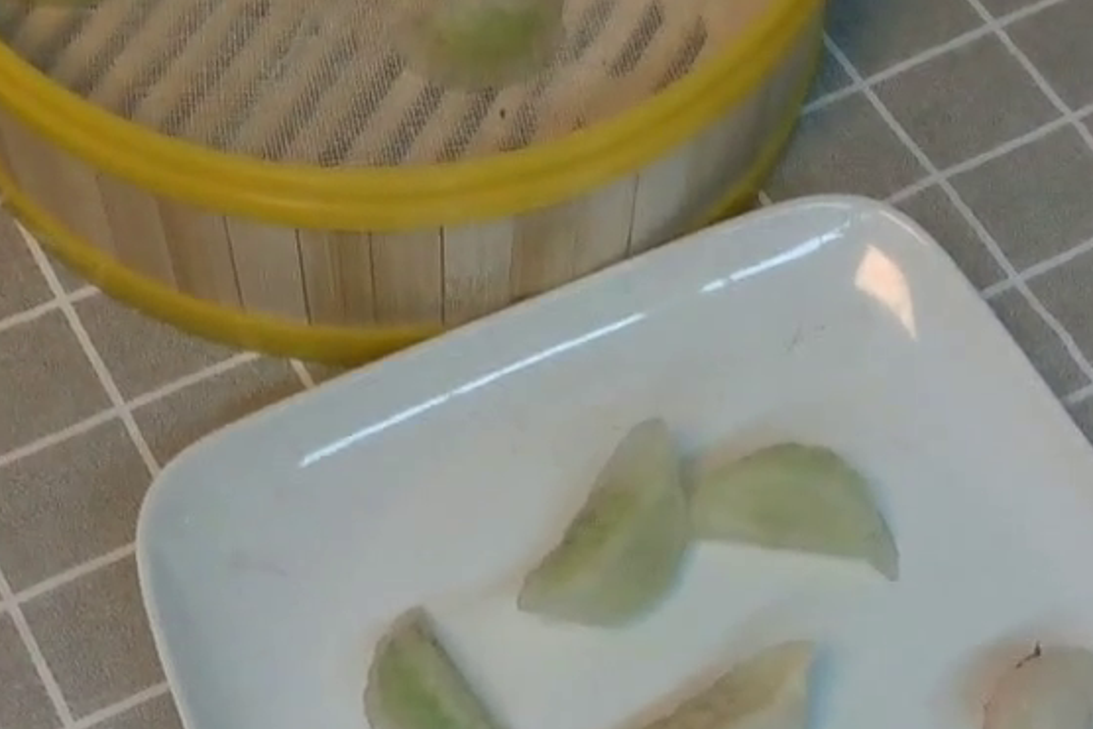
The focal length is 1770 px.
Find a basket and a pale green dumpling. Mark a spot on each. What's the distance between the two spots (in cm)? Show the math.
Basket: pixel (250, 236), depth: about 43.4 cm
Pale green dumpling: pixel (600, 580), depth: about 43.5 cm
Offset in the image plane: about 12.0 cm
Depth offset = 43.5 - 43.4 = 0.1 cm
Total distance = sqrt(offset in the image plane^2 + depth offset^2) = sqrt(12.0^2 + 0.1^2) = 12.0 cm
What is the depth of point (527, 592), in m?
0.443
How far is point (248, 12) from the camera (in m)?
0.492
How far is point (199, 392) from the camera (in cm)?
47.5
